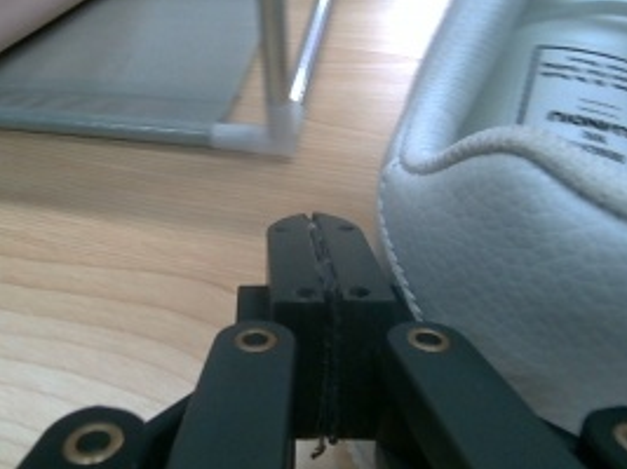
Between the rack post at (278,26) and the spot at (64,141), the distance is 4.7 inches.
The camera sees the spot at (48,146) at a depth of 8.8 inches.
From the viewpoint of this photo, the spot at (322,416) is 3.2 inches away.
Measured from the camera, the rack post at (278,26) is 6.7 inches away.
The spot at (322,416) lies at a distance from the spot at (130,252) of about 5.0 inches.
